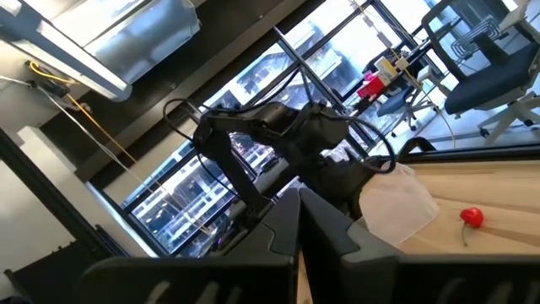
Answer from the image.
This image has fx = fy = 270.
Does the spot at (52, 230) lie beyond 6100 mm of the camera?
No.
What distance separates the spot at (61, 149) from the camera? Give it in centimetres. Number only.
321.8
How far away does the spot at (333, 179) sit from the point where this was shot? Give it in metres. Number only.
0.470
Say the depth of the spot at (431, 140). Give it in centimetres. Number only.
286.4
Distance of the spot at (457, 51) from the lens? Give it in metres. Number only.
2.184
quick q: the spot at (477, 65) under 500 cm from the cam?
Yes.
